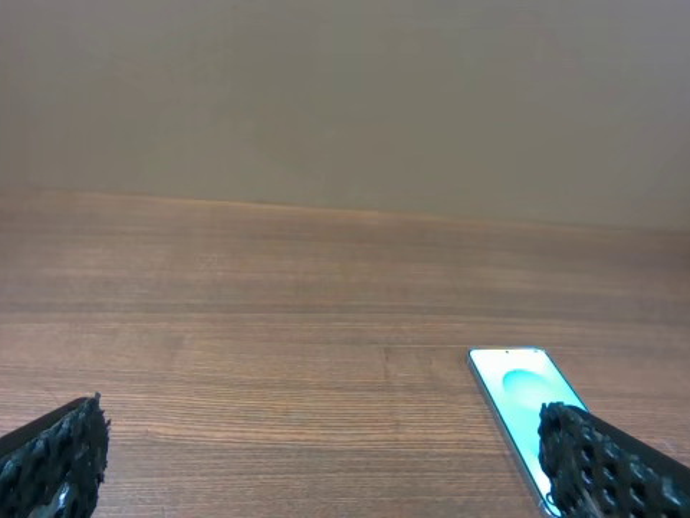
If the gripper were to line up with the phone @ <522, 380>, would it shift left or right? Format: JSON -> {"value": "right"}
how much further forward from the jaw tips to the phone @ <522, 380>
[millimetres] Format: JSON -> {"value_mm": 211}
